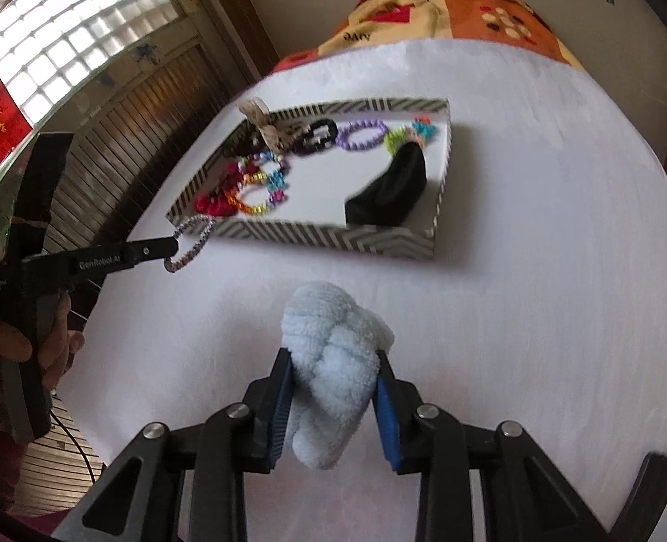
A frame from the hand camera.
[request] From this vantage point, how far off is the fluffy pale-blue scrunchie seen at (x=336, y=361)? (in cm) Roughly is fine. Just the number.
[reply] 11
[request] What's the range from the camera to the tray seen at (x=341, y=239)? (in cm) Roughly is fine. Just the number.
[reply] 24
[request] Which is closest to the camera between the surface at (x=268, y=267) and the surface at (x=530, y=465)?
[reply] surface at (x=530, y=465)
